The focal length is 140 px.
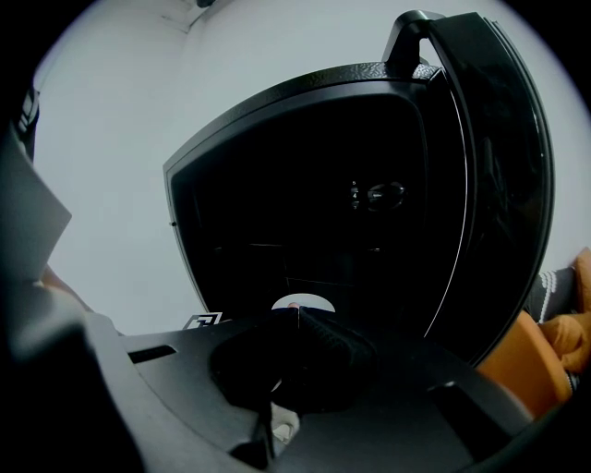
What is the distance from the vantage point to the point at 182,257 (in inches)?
8.72

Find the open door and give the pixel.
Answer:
(500, 166)

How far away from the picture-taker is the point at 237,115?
10.4 centimetres

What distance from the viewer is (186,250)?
0.214 metres

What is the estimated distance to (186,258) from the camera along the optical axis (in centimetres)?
21.6

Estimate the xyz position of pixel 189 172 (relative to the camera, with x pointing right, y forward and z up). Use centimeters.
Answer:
(-16.6, 17.4, 9.9)

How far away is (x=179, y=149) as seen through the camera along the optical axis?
14.9cm

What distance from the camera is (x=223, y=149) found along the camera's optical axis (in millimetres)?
132

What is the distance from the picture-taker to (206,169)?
177mm

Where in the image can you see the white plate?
(311, 303)

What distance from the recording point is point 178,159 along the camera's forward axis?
15.5cm
